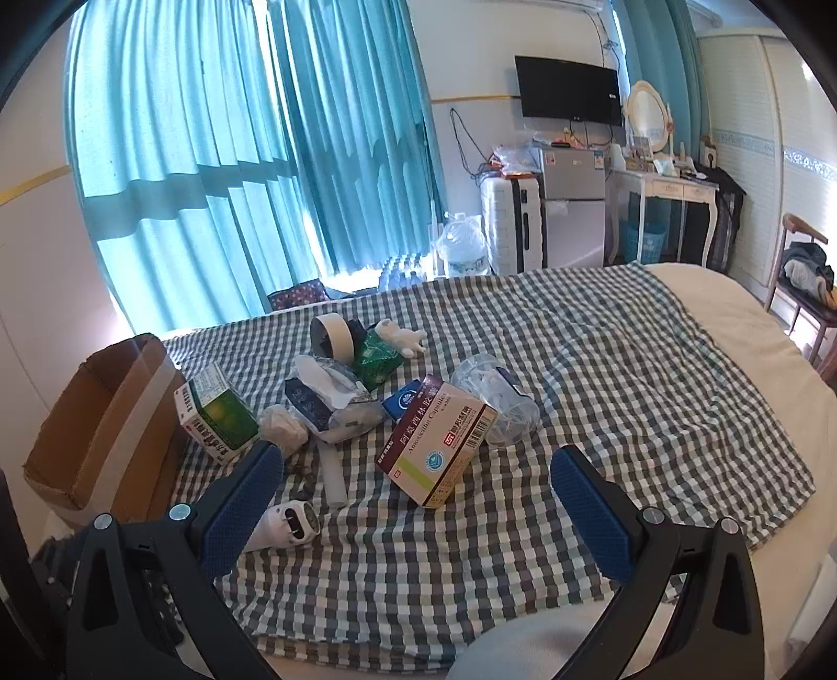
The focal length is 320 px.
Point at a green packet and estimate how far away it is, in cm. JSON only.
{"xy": [376, 362], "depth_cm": 38.8}
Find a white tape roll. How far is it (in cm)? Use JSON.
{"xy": [332, 327], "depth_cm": 39.5}
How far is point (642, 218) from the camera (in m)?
1.377
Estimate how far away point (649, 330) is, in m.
0.385
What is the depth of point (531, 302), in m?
0.486
